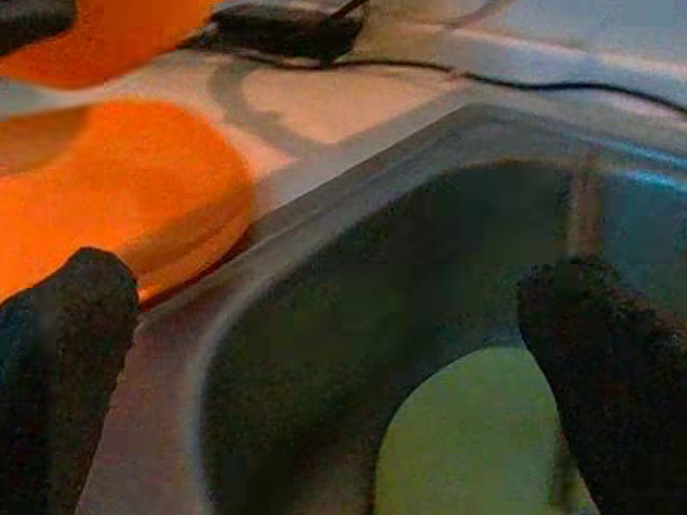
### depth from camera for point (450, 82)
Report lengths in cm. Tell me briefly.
Point (450, 82) lies at roughly 50.7 centimetres from the camera.

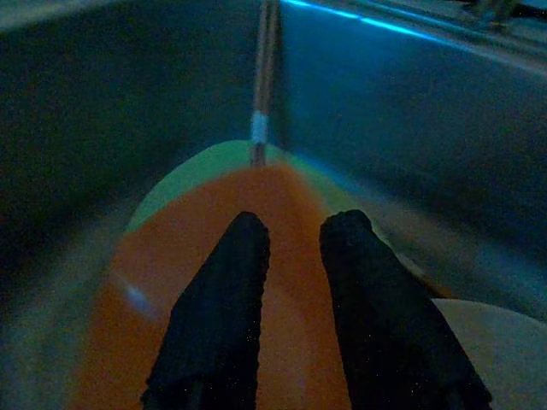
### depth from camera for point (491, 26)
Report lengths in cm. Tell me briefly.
Point (491, 26) lies at roughly 27.4 centimetres from the camera.

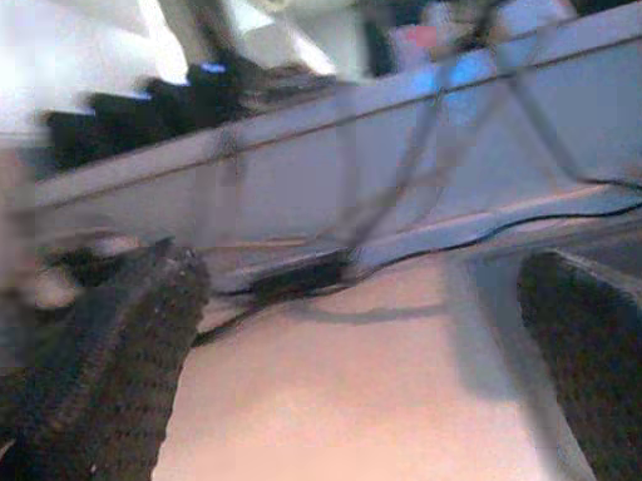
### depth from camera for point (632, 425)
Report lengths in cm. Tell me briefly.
Point (632, 425) lies at roughly 7.0 centimetres from the camera.

